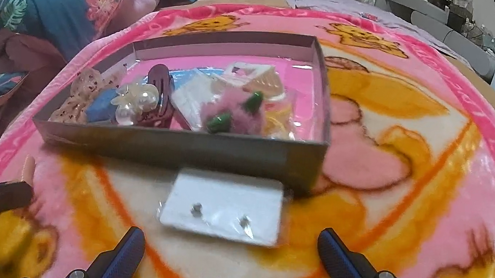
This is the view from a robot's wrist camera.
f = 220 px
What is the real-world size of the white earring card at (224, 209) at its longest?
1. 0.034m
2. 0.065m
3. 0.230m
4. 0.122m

2

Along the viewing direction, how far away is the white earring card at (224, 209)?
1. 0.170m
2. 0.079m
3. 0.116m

3

